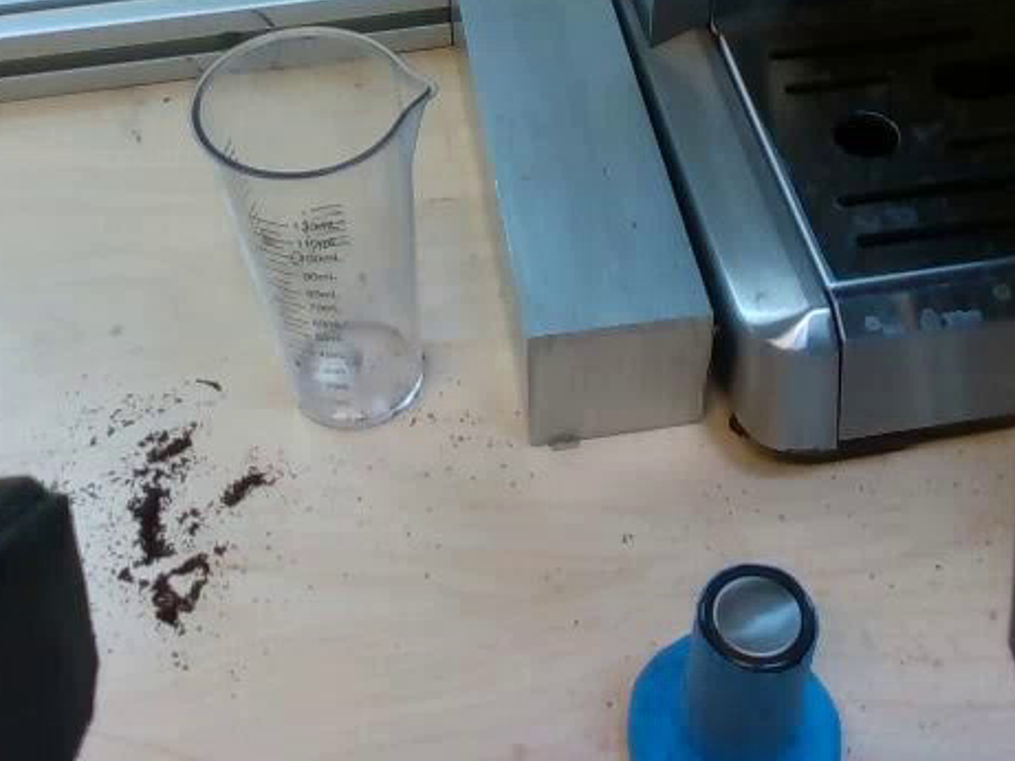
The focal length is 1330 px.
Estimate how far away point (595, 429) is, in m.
0.384
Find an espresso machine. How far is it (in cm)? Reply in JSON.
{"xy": [936, 124], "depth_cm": 39.3}
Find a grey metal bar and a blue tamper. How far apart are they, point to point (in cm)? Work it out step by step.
Grey metal bar: pixel (551, 80), depth ≈ 41.8 cm
Blue tamper: pixel (738, 685), depth ≈ 26.7 cm
Difference across the image ≈ 14.6 cm
Depth difference = 41.8 - 26.7 = 15.1 cm
Total distance = sqrt(difference across the image^2 + depth difference^2) = sqrt(14.6^2 + 15.1^2) = 21.0 cm
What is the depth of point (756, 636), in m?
0.266
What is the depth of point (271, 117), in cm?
35.0
